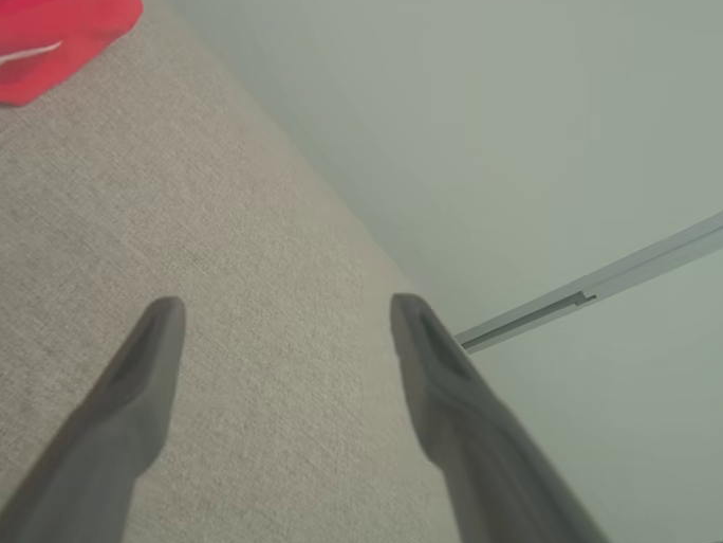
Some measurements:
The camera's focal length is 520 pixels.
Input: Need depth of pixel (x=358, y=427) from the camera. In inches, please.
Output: roughly 11.8 inches
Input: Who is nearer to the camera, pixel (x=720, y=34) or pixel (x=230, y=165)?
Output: pixel (x=230, y=165)
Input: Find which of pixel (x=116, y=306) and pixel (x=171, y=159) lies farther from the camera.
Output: pixel (x=171, y=159)
